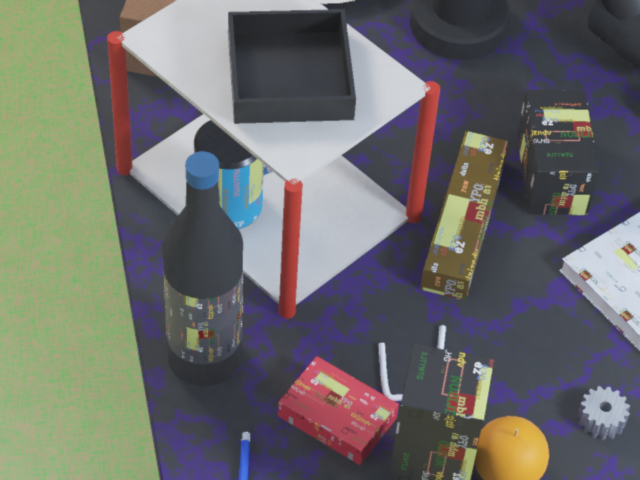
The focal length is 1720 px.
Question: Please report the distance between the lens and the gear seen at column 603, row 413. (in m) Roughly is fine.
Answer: approx. 1.7 meters

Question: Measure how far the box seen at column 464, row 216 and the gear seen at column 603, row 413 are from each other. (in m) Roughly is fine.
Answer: approx. 0.3 meters

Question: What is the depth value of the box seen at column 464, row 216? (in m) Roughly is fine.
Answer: approx. 1.8 meters

